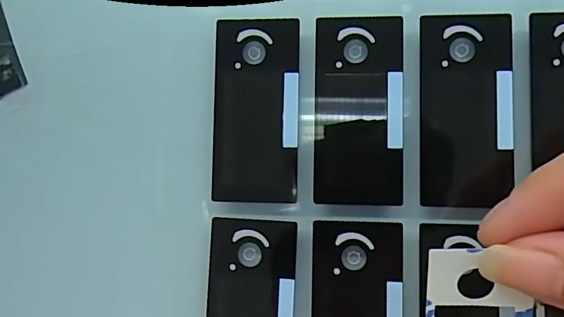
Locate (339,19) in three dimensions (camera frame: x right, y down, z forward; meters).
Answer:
(0.019, -0.045, 0.151)

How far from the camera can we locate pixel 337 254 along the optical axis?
146 millimetres

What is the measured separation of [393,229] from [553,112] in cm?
6.0

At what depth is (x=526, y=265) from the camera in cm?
11.0

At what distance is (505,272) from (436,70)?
6.4 cm

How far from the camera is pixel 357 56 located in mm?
150

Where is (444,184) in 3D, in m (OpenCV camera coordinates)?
(0.050, 0.008, 0.144)

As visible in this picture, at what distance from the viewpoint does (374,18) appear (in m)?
0.15

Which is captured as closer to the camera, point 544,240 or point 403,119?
point 544,240

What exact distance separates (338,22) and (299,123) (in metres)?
0.04

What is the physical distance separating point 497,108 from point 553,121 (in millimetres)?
16

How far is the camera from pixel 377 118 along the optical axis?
147 mm

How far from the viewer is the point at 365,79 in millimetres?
148

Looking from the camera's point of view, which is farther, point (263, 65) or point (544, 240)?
point (263, 65)

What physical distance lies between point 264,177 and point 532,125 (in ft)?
0.27

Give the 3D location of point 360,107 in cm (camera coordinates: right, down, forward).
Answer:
(2.5, -1.6, 14.8)

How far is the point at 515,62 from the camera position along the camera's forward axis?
14.4 centimetres

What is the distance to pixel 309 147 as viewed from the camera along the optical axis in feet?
0.49

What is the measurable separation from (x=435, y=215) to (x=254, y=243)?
57 mm

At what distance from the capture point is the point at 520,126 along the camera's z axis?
0.467ft
